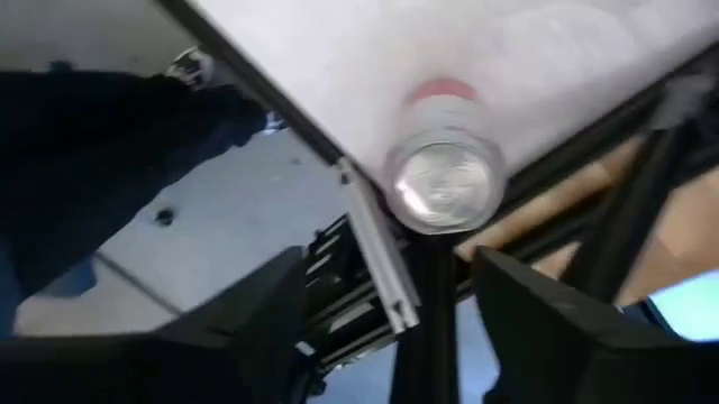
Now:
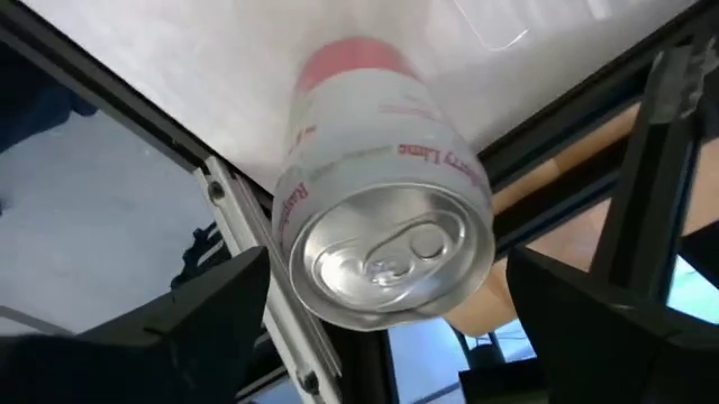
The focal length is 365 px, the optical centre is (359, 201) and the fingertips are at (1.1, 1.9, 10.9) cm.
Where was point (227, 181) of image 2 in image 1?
[352, 173]
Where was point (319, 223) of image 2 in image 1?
[407, 162]
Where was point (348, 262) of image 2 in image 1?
[421, 188]
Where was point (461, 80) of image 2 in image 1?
[518, 111]
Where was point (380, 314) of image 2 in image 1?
[436, 227]
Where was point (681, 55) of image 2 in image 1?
[687, 81]
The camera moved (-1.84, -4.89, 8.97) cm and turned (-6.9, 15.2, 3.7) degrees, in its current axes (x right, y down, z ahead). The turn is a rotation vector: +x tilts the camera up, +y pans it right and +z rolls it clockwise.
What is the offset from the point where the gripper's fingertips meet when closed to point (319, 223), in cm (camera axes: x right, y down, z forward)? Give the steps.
Same point in image 1: (407, 162)
Lens distortion: small
Corrected for the turn = (407, 162) rotated by (6.9, -15.2, -3.7) degrees = (305, 116)
Shift in y = 116 - 223 = -107 px
Pixels from centre = 116 - 201 = -85 px
Depth = (focal length * move down - pixels from centre * move ahead) / shift = (365 * (-4.89) - (-85) * 8.97) / (-107) = (-1784.85 - (-762.45)) / (-107) = -1022.4 / (-107) = 9.6 cm
Right of the camera = (x - centre x) * depth / focal length = (319 - 359) * 9.6 / 365 = -1.1 cm
Down from the camera = (y - centre y) * depth / focal length = (223 - 201) * 9.6 / 365 = 0.6 cm
Offset = (right, down, depth) - fingertips = (-1.1, 0.6, 9.6) - (1.1, 1.9, 10.9) = (-2.2, -1.3, -1.3) cm
Is that point where the fingertips would close? maybe
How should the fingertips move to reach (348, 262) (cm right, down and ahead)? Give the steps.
Same point in image 1: (421, 188)
Lens distortion: small
Corrected for the turn = (421, 188) rotated by (6.9, -15.2, -3.7) degrees = (321, 143)
Shift in y = 143 - 262 = -119 px
Pixels from centre = 143 - 201 = -58 px
Depth = (focal length * move down - pixels from centre * move ahead) / shift = (365 * (-4.89) - (-58) * 8.97) / (-119) = (-1784.85 - (-520.26)) / (-119) = -1264.59 / (-119) = 10.6 cm
Right of the camera = (x - centre x) * depth / focal length = (348 - 359) * 10.6 / 365 = -0.3 cm
Down from the camera = (y - centre y) * depth / focal length = (262 - 201) * 10.6 / 365 = 1.8 cm
Offset = (right, down, depth) - fingertips = (-0.3, 1.8, 10.6) - (1.1, 1.9, 10.9) = (-1.4, -0.1, -0.3) cm
Is that point where the fingertips would close? yes
